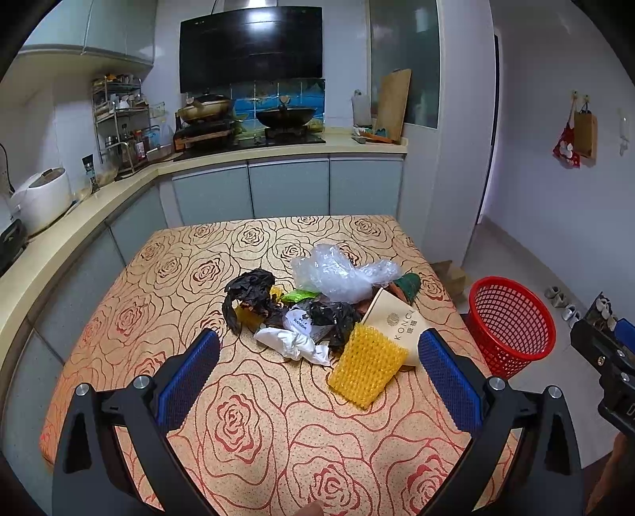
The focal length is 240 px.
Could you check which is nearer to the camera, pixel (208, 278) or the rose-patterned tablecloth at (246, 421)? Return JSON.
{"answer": "rose-patterned tablecloth at (246, 421)"}
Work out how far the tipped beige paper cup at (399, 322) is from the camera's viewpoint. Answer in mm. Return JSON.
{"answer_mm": 272}
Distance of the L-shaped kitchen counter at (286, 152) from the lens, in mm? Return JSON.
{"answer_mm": 976}
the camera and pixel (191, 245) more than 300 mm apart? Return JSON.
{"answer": true}
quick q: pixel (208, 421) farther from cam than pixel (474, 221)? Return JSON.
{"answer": false}
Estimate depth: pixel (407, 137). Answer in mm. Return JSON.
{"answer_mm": 1004}
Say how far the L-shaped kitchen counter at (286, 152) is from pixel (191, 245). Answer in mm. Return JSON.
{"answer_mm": 660}
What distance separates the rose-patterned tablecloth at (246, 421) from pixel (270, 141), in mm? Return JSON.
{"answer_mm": 1181}
